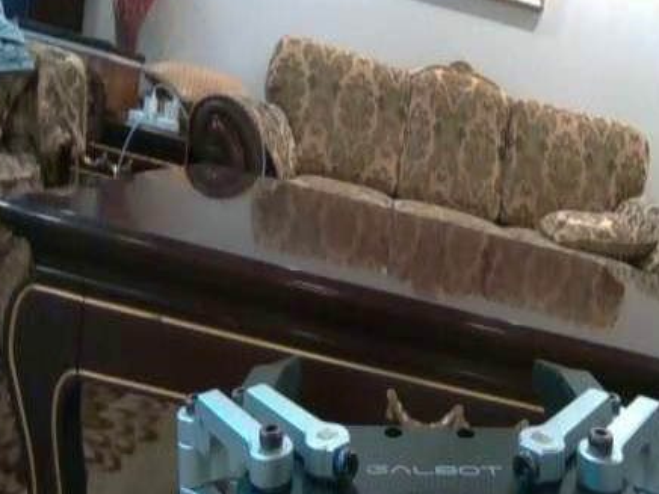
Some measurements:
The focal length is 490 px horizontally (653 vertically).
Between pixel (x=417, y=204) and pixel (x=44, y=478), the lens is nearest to pixel (x=44, y=478).
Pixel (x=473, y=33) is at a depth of 2.7 m.
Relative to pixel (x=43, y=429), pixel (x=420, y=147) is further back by 1.6 m.
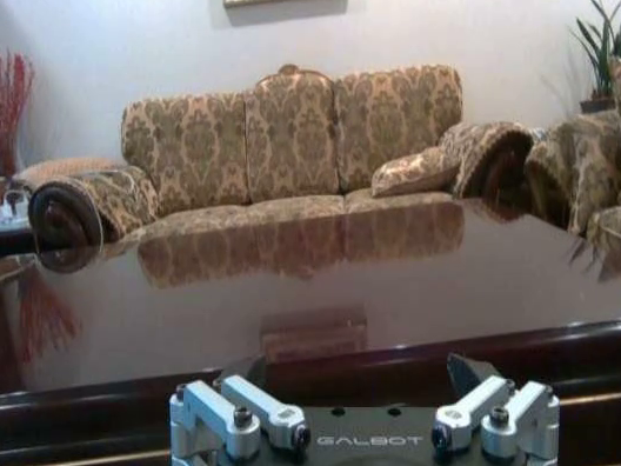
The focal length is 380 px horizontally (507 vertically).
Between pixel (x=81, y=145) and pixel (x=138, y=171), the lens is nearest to pixel (x=138, y=171).
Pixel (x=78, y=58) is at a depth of 2.6 m.
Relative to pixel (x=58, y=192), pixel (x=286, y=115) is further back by 0.5 m.
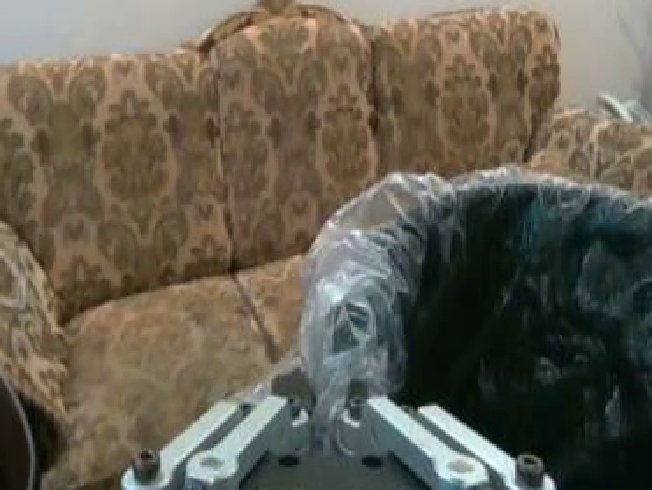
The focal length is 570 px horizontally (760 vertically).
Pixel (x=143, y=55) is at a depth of 1.6 m.
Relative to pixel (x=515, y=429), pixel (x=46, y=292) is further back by 1.2 m.
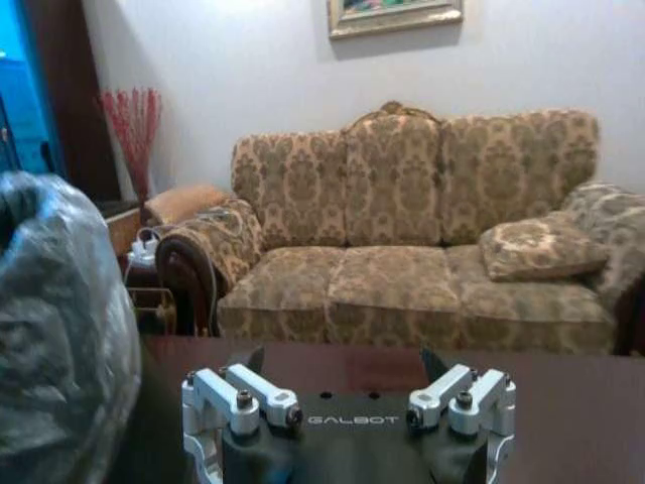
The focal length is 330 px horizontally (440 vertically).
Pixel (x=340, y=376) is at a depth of 0.9 m.
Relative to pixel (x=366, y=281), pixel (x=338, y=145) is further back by 0.5 m.
